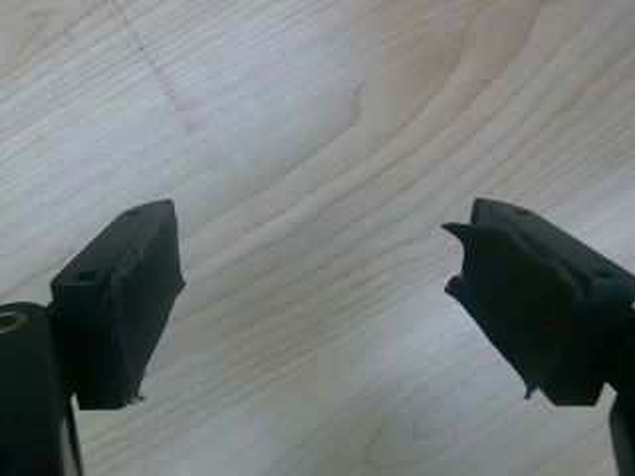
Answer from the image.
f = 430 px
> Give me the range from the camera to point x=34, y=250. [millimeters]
166 mm
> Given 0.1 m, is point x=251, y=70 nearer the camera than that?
no
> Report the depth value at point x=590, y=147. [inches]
7.2 in
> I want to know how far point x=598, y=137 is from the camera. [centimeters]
18.5 cm
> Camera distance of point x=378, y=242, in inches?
6.9 in
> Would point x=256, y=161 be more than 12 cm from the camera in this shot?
yes
